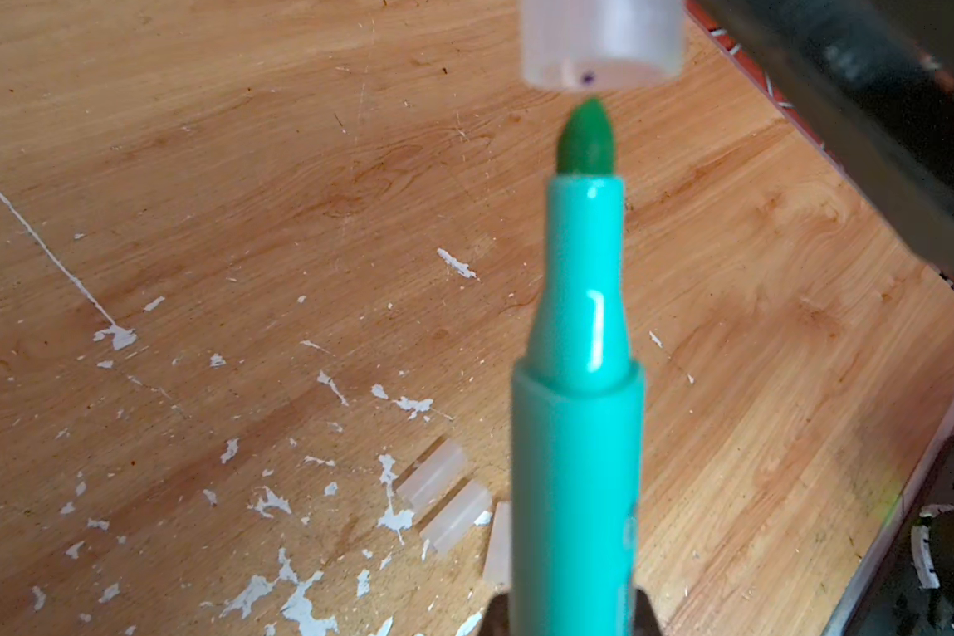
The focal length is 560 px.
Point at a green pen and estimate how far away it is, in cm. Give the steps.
Pixel: (556, 383)
Endpoints: (512, 429), (641, 430)
Size in pixels = sqrt((641 - 512)^2 + (430 - 429)^2) = 129 px
True size: about 1.3 cm
Distance = focal length * true size / size in pixels = 560 * 1.3 / 129 = 5.6 cm
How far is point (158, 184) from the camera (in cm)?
31.5
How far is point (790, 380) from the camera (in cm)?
39.9
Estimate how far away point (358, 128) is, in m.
0.377
